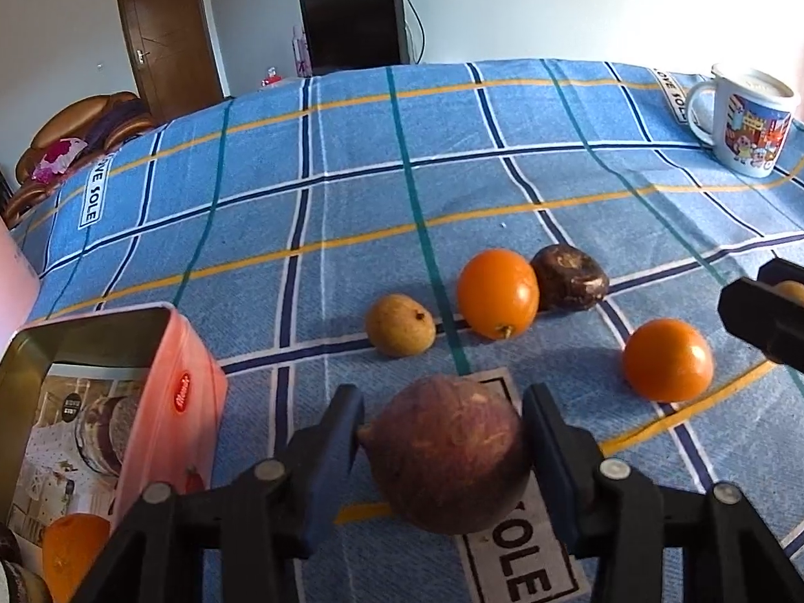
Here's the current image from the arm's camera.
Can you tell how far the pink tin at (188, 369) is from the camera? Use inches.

Maybe 5.2 inches.

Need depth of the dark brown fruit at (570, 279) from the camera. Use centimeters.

Maybe 16.8 centimeters.

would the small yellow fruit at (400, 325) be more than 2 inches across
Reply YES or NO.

NO

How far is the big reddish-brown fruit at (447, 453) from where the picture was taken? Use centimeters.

About 8.9 centimeters from the camera.

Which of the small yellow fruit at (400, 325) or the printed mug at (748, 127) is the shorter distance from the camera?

Should be the small yellow fruit.

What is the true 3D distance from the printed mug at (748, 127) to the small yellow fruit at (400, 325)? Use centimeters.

36.1 centimeters

